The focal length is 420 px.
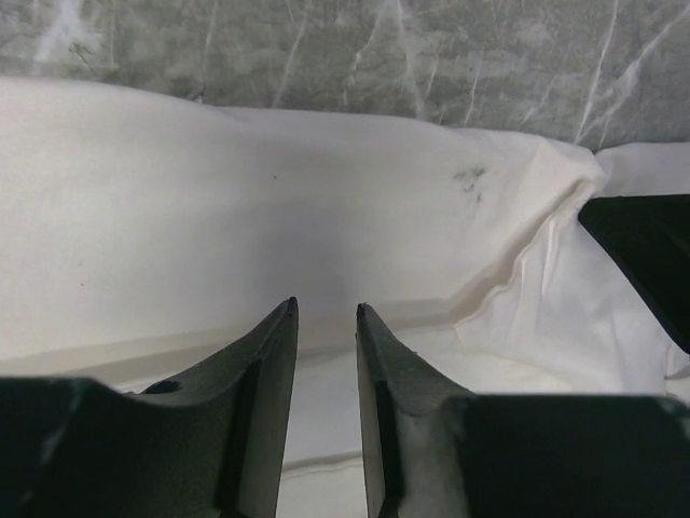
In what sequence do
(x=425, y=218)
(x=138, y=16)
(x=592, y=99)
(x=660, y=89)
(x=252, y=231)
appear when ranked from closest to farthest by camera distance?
(x=138, y=16)
(x=252, y=231)
(x=425, y=218)
(x=592, y=99)
(x=660, y=89)

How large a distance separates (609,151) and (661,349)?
165mm

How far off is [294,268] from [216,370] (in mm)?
92

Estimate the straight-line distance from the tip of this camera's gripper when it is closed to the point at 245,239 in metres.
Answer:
0.043

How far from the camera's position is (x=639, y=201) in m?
0.184

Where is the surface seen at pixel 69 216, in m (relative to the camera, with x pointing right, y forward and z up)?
(-0.089, 0.136, 0.015)

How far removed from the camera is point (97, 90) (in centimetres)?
12.8

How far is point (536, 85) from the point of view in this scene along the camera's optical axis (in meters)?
0.205

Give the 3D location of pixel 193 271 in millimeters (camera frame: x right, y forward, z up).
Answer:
(-56, 157, -4)

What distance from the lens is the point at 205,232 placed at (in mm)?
155

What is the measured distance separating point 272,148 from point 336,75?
0.125 feet

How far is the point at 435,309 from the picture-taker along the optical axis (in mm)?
211

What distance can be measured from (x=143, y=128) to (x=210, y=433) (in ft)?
0.380

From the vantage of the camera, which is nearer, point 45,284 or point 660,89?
point 45,284

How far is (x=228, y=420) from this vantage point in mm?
63

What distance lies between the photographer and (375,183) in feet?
0.586

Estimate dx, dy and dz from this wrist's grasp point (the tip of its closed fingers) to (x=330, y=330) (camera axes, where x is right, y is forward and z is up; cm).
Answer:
(0.0, 3.9, -1.3)

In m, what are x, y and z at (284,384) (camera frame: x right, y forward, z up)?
(-0.016, 0.117, -0.034)

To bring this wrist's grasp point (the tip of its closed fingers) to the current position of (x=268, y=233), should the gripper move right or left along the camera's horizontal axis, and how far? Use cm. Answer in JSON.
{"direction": "left", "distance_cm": 2.3}

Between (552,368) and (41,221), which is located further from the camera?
(552,368)

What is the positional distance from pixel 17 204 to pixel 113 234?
0.028 m

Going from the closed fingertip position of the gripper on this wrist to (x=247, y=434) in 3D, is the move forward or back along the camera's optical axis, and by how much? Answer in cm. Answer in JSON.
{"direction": "back", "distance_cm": 7.4}

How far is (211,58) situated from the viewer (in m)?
0.142

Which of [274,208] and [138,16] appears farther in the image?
[274,208]

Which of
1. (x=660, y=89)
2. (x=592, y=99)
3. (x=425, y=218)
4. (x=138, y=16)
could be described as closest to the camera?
(x=138, y=16)

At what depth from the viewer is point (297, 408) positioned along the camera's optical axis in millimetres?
192

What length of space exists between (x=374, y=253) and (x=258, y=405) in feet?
0.374
